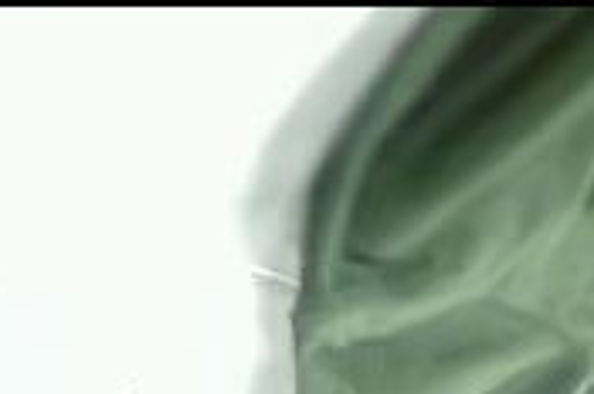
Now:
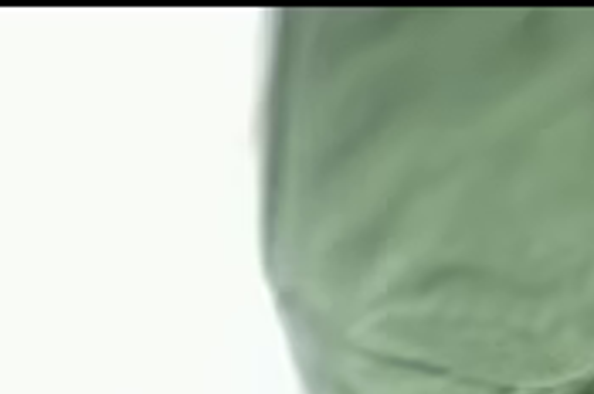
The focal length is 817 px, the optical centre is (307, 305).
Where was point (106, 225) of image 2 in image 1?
[91, 193]
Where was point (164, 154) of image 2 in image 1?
[181, 106]
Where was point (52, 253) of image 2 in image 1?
[14, 224]
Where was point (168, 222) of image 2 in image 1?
[165, 197]
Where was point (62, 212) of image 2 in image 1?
[39, 169]
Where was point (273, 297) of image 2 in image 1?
[258, 301]
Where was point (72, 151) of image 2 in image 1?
[70, 84]
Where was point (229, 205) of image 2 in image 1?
[238, 182]
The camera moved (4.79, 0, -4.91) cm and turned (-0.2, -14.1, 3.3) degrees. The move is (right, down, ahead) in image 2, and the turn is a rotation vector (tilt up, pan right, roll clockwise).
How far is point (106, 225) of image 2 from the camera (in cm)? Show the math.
In image 1: (91, 193)
Lens distortion: small
Without the rotation = (91, 193) rotated by (0.2, 14.1, -3.3) degrees = (291, 200)
Shift in x = 291 - 106 = 185 px
Pixels from centre = 291 - 307 = -16 px
Depth = (focal length * move right - pixels from centre * move ahead) / shift = (817 * 4.79 - (-16) * (-4.91)) / 185 = (3913.43 - 78.56) / 185 = 3834.87 / 185 = 20.7 cm
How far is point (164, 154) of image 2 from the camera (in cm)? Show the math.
In image 1: (181, 106)
Lens distortion: small
Without the rotation = (181, 106) rotated by (0.2, 14.1, -3.3) degrees = (372, 107)
Shift in x = 372 - 164 = 208 px
Pixels from centre = 372 - 307 = 65 px
Depth = (focal length * move right - pixels from centre * move ahead) / shift = (817 * 4.79 - 65 * (-4.91)) / 208 = (3913.43 - (-319.15)) / 208 = 4232.58 / 208 = 20.3 cm
